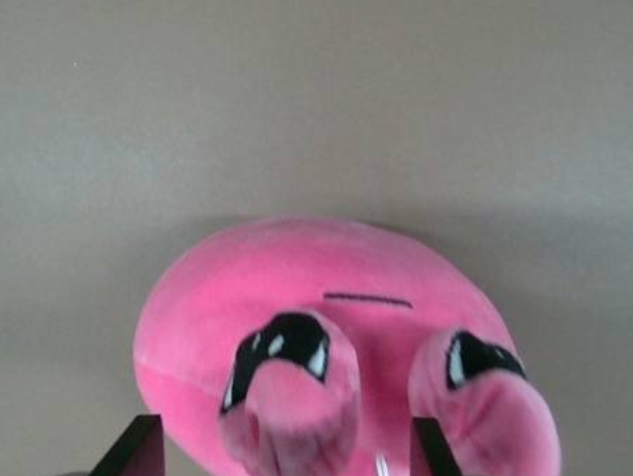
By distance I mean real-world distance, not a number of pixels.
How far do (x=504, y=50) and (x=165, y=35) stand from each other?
0.670 feet

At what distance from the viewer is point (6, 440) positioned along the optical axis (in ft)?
1.11

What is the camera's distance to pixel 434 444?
0.13m

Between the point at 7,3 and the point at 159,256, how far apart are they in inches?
6.74

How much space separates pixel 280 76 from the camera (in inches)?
12.88

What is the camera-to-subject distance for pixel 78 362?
1.104 ft

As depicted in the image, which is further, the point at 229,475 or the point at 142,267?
the point at 142,267

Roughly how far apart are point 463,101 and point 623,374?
0.21 meters

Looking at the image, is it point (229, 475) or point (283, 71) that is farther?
point (283, 71)

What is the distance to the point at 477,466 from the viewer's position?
0.521 feet

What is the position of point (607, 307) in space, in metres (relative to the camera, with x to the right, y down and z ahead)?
(0.188, 0.045, 0.345)

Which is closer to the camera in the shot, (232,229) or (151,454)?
(151,454)

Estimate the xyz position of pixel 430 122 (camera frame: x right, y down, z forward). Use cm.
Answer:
(7.0, -7.1, 33.2)

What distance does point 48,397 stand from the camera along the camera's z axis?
33.8 centimetres

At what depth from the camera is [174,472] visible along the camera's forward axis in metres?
0.34

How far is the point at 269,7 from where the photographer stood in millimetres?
324

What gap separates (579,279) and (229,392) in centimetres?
25.7
